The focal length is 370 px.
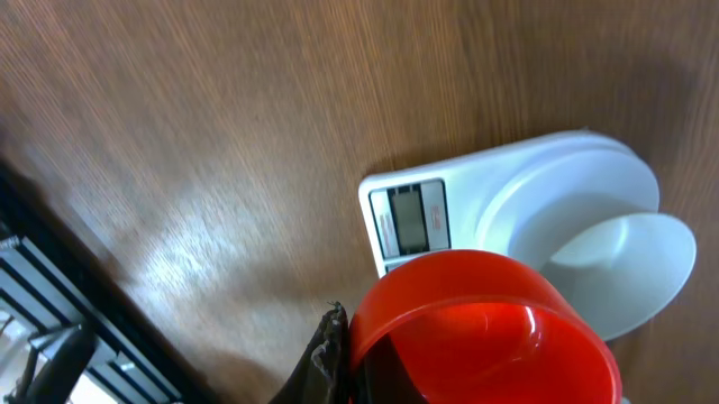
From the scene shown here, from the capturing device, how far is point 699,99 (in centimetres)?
27.8

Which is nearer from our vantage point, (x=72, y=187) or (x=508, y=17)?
(x=508, y=17)

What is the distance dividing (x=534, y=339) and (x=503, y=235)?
19.1 cm

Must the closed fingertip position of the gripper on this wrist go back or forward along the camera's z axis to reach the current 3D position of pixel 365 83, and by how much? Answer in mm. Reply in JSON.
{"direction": "forward", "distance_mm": 146}

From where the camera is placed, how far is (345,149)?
26.3cm

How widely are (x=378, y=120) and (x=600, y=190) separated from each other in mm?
166

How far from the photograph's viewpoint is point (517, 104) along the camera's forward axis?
26.2 cm

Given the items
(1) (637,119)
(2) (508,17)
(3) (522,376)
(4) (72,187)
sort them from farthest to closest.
1. (1) (637,119)
2. (4) (72,187)
3. (2) (508,17)
4. (3) (522,376)

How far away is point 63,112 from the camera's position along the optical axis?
0.23 meters

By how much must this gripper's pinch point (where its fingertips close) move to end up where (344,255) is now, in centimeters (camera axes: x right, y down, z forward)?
(-1.3, 1.1, 21.7)

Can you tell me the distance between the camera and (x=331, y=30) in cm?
22.2

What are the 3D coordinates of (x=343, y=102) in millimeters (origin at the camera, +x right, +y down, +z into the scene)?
(-11, -67, 246)

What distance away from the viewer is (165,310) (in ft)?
1.05

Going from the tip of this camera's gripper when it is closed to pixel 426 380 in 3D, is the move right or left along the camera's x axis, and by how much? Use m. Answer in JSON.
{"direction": "right", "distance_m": 0.020}

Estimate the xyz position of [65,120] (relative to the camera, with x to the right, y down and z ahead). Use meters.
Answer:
(-0.188, -0.052, 0.230)

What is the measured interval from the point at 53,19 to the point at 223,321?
10.03 inches

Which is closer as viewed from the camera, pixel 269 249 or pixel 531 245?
pixel 531 245

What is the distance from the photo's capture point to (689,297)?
15.97 inches

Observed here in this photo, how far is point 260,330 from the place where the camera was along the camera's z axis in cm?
34.7

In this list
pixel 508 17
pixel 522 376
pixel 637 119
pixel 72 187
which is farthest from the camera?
pixel 637 119

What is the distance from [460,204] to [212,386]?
1.049 feet

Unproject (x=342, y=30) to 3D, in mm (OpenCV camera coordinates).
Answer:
(-11, -106, 223)

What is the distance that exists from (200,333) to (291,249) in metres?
0.13

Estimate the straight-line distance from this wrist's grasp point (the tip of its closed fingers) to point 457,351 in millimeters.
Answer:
30

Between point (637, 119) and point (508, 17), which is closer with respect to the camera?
point (508, 17)

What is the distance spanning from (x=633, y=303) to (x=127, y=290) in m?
0.40

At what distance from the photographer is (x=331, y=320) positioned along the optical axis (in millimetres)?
84
